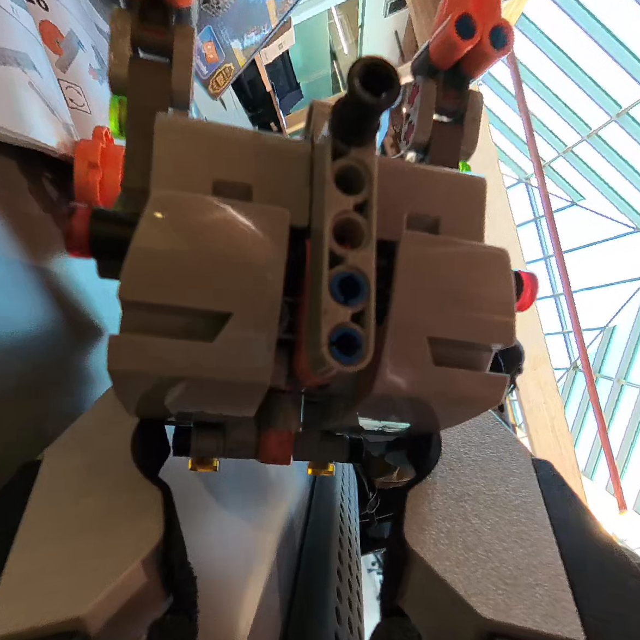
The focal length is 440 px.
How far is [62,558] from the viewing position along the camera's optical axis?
62 mm

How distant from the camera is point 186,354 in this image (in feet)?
0.221

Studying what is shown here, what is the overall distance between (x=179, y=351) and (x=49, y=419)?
0.071m

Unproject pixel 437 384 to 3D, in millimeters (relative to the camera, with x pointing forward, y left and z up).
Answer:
(74, -20, -12)

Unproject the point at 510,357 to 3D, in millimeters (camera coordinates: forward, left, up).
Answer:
(93, -39, -9)

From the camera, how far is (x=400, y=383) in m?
0.073

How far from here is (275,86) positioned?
16.617 ft

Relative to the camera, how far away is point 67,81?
7.35 inches

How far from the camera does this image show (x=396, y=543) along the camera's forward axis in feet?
0.229

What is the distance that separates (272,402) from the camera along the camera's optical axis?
93mm

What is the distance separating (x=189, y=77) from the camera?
0.319 feet

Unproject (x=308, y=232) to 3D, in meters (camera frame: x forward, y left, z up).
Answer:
(0.078, 0.002, 0.014)

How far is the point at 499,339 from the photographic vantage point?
76 mm
